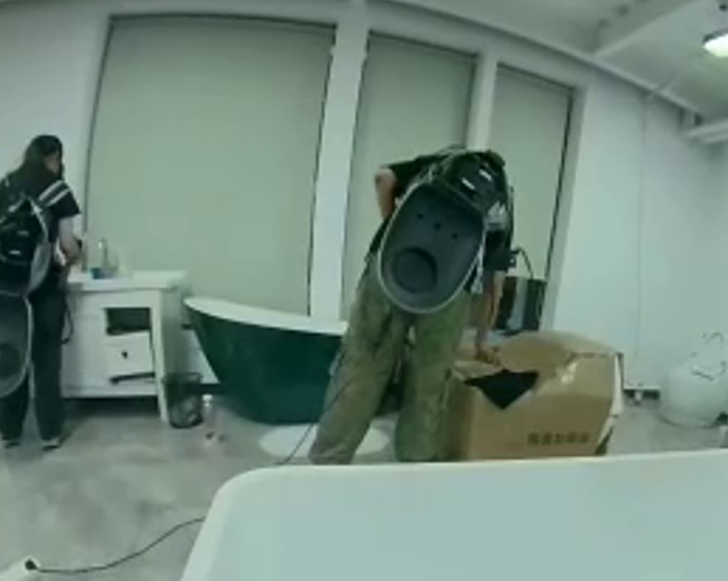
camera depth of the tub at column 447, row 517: 0.68 m.
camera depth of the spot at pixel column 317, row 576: 0.64 m.
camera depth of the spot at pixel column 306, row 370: 2.47 m.
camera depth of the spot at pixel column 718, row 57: 2.56 m.
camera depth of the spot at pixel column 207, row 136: 3.15 m.
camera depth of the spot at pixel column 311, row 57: 3.18 m.
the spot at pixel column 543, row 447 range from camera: 1.85 m.
